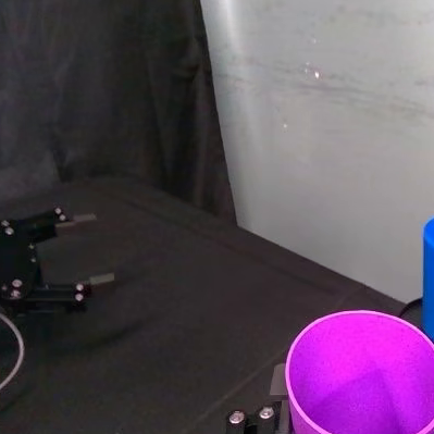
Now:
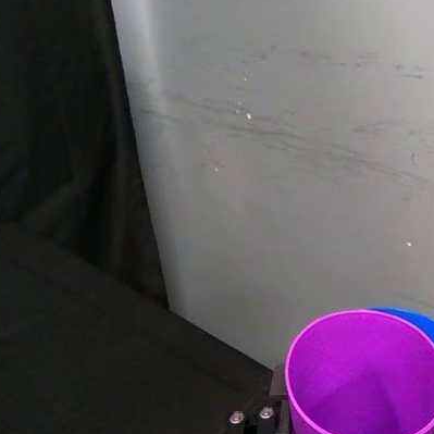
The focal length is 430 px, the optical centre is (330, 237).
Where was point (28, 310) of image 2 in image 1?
[152, 235]
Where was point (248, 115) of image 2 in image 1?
[316, 74]
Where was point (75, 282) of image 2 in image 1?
[182, 216]
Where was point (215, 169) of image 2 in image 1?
[285, 125]
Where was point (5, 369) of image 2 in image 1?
[148, 273]
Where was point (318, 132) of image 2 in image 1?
[381, 86]
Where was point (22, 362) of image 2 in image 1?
[159, 270]
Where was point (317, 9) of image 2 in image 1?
out of view
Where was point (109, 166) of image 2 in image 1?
[193, 124]
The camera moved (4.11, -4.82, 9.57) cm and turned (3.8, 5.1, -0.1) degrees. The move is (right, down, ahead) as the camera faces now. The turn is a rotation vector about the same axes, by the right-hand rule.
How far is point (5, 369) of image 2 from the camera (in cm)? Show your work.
Same point in image 1: (148, 273)
Lens distortion: too large to triangulate
Depth by eye: about 41.2 cm
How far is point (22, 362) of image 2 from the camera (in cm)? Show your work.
Same point in image 1: (159, 270)
Lens distortion: too large to triangulate
Depth by eye: about 42.1 cm
